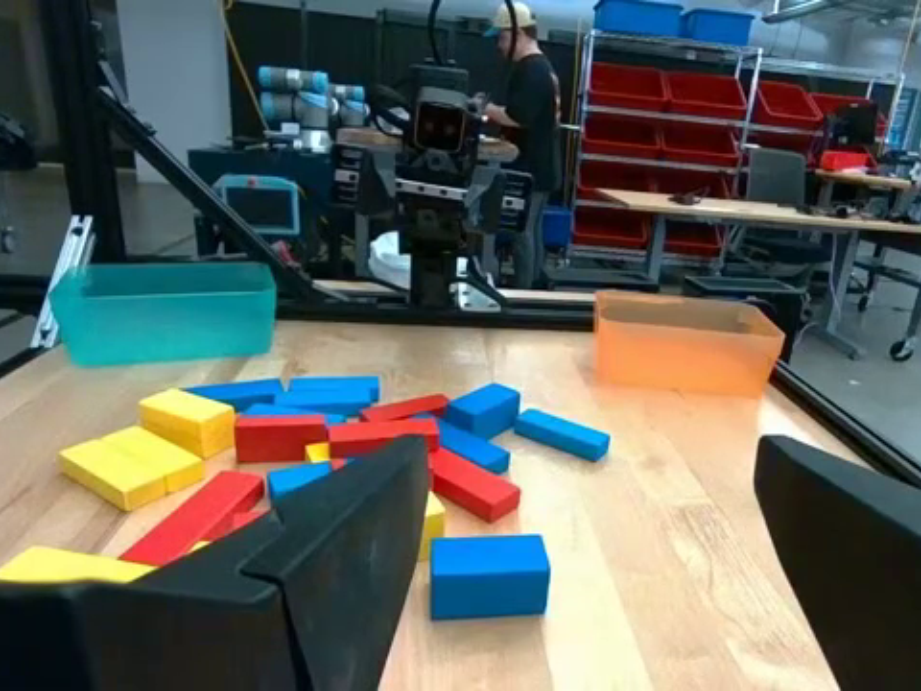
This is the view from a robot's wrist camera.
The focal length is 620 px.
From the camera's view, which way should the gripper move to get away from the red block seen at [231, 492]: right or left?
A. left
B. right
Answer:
B
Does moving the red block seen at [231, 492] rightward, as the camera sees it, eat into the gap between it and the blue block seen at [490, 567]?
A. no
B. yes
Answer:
B
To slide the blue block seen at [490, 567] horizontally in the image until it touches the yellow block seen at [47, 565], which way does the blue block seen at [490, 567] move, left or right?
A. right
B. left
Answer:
B
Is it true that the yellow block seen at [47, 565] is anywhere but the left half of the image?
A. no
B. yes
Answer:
A
